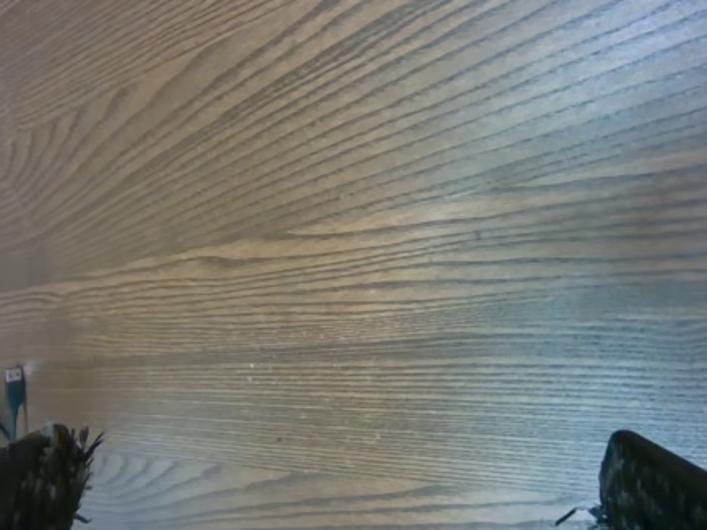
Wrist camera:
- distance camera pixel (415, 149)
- 0.270 metres
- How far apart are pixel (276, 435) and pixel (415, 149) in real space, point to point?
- 0.216 metres
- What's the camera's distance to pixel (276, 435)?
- 0.361 metres
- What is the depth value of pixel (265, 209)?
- 0.323 metres
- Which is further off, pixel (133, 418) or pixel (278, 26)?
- Pixel (133, 418)
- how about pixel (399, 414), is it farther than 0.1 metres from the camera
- Yep
